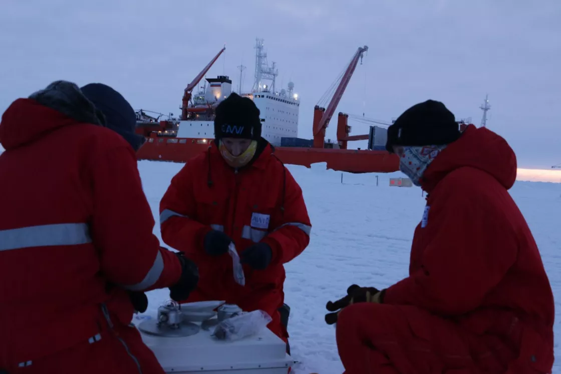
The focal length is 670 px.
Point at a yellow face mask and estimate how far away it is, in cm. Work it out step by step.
Location: (239, 158)
Opposite edges: (222, 157), (255, 152)
Span in pixels = √((255 − 222)² + (157 − 152)²) = 33 px
Physical span ≈ 15.1 cm
Depth = focal length × physical span ÷ span in pixels = 670 × 15.1 ÷ 33 = 306.6 cm
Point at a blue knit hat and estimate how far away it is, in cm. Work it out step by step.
Location: (115, 111)
Opposite edges: (91, 83), (142, 144)
Span in pixels = √((142 − 91)² + (144 − 83)²) = 80 px
Physical span ≈ 27.7 cm
Depth = focal length × physical span ÷ span in pixels = 670 × 27.7 ÷ 80 = 232.0 cm
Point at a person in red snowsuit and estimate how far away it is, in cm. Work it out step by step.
Location: (238, 214)
Opposite edges: (225, 99), (272, 331)
Span in pixels = √((272 − 225)² + (331 − 99)²) = 237 px
Physical span ≈ 109.9 cm
Depth = focal length × physical span ÷ span in pixels = 670 × 109.9 ÷ 237 = 310.7 cm
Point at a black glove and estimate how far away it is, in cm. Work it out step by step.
Location: (352, 299)
Opposite edges: (325, 314), (384, 290)
Span in pixels = √((384 − 325)² + (314 − 290)²) = 64 px
Physical span ≈ 24.2 cm
Depth = focal length × physical span ÷ span in pixels = 670 × 24.2 ÷ 64 = 253.3 cm
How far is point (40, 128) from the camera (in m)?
2.085
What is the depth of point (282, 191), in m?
3.178
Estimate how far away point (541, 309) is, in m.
2.238
